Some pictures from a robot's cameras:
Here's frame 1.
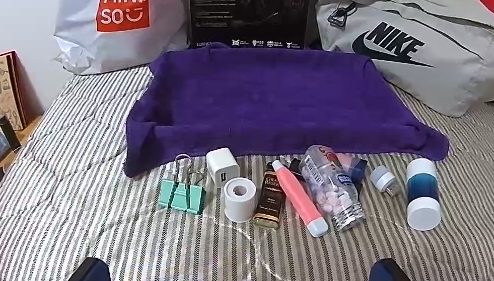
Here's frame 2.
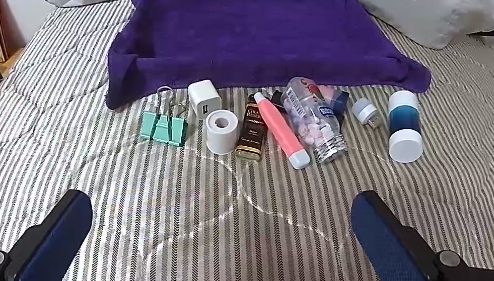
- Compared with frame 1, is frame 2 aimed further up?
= no
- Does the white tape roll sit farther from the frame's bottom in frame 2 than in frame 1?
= yes
